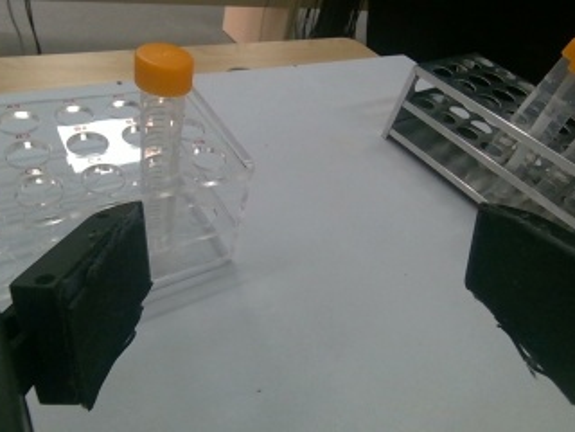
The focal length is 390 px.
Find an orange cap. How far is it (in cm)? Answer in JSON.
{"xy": [162, 58], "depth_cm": 13.6}
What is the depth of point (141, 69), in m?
0.134
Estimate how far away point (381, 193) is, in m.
0.311
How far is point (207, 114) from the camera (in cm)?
20.5
